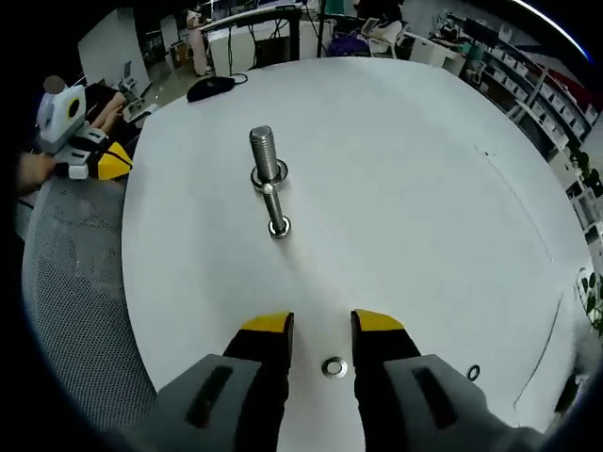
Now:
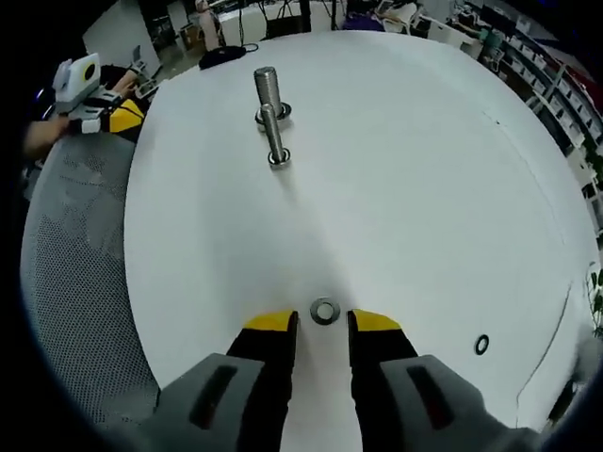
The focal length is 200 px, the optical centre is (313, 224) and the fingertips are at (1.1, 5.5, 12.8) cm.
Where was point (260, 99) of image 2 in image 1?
[256, 160]
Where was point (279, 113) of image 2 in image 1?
[276, 175]
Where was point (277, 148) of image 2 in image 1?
[277, 218]
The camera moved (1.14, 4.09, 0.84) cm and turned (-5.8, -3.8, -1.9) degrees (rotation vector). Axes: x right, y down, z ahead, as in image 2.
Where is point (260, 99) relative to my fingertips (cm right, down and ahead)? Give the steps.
Match in image 1: (256, 160)
Lens distortion: too large to triangulate
Depth ≈ 15.3 cm
Right of the camera ≈ -4.9 cm
Down from the camera ≈ -11.5 cm
Offset = (right, down, depth) - fingertips = (-4.9, -11.5, 15.3) - (1.1, 5.5, 12.8) = (-6.0, -17.0, 2.5) cm
Between the fingers? no
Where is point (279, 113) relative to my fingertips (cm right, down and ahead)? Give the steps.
Match in image 1: (276, 175)
Lens distortion: too large to triangulate
Depth ≈ 16.9 cm
Right of the camera ≈ -3.3 cm
Down from the camera ≈ -10.7 cm
Offset = (right, down, depth) - fingertips = (-3.3, -10.7, 16.9) - (1.1, 5.5, 12.8) = (-4.4, -16.2, 4.1) cm
Between the fingers? no
